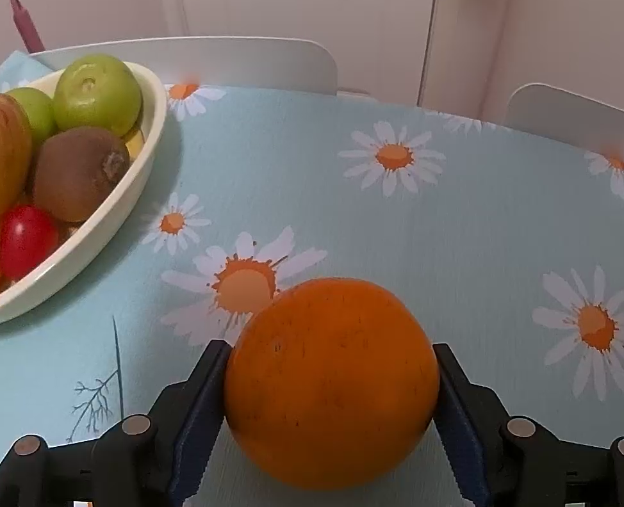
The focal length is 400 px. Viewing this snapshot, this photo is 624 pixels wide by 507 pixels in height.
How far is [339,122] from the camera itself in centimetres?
21.2

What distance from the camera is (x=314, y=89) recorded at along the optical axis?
0.226 m

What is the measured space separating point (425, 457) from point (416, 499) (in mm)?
15

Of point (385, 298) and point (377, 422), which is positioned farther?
point (385, 298)

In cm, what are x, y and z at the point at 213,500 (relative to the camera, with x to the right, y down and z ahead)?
(-3.3, 8.1, 10.8)

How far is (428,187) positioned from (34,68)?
0.310 metres

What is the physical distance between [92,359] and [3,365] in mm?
53

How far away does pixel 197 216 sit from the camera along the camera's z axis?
179 millimetres

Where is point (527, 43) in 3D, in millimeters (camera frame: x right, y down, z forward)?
(447, -443, 652)

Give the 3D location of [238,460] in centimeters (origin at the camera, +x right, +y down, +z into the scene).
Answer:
(-2.5, 6.9, 11.7)

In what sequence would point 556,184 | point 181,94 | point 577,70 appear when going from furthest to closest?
point 577,70
point 181,94
point 556,184

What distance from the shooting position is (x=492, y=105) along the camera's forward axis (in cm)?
94.2

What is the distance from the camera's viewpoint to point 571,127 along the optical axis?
0.192 m

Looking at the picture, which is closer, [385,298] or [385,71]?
[385,298]

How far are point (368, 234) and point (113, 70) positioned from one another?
16.0 cm

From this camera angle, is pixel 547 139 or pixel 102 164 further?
pixel 547 139

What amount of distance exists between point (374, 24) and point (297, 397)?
110.4 cm

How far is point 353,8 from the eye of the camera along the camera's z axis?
921mm

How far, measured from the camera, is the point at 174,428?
0.243 feet

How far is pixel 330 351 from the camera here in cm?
8.8

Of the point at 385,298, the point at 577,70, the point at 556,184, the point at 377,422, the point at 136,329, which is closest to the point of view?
the point at 377,422

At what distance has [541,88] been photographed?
0.182 metres

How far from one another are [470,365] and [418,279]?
41 mm
